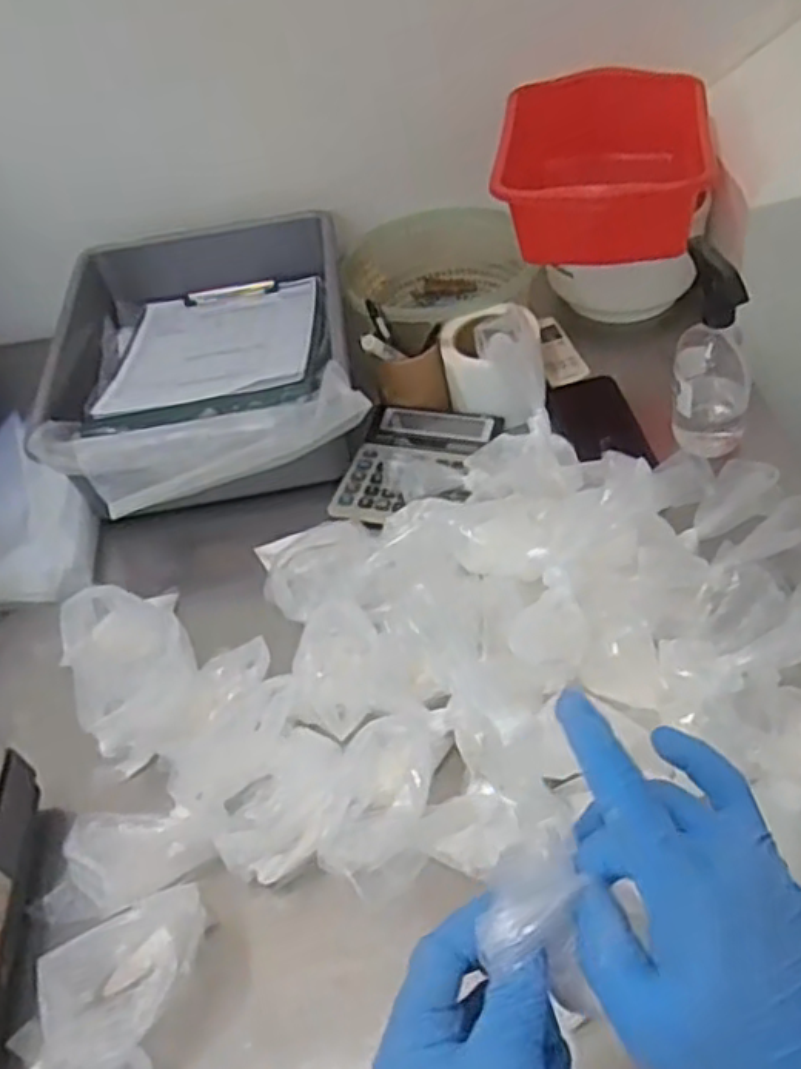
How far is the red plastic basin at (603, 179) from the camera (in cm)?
96.2
